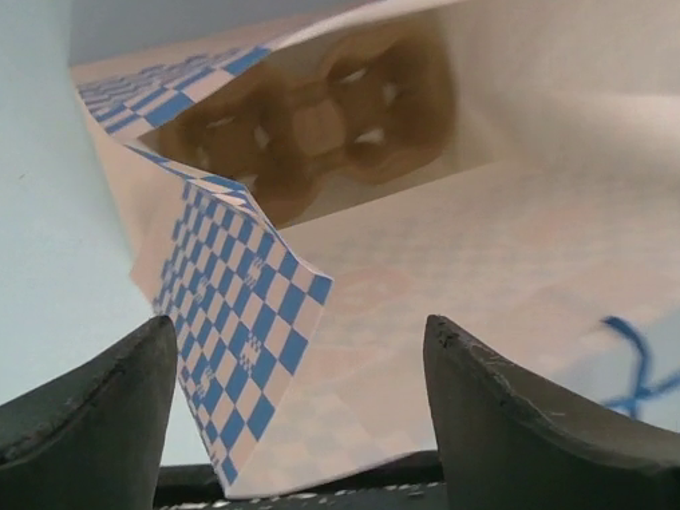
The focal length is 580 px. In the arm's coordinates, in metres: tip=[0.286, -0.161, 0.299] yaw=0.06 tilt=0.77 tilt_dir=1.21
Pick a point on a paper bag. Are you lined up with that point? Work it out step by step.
Paper bag: at (604, 193)
Going straight down, the gripper lands at: (155, 216)
Offset right in the picture ≈ 0.228 m
Offset up in the picture ≈ 0.021 m
Picture right, in the arm's axes = (cos(yaw), sin(yaw)) = (cos(0.06), sin(0.06)) = (0.998, 0.060)
Picture up, in the arm's axes = (-sin(yaw), cos(yaw)) = (-0.060, 0.998)
Move = offset right * picture right + offset up * picture up = 0.228 * (0.998, 0.060) + 0.021 * (-0.060, 0.998) = (0.226, 0.035) m
Target = tip + move = (0.286, -0.161) + (0.226, 0.035) = (0.512, -0.126) m
Length of the move = sqrt(0.226^2 + 0.035^2) = 0.229 m
Lined up (within 0.02 m)? 0.229 >= 0.02, so no
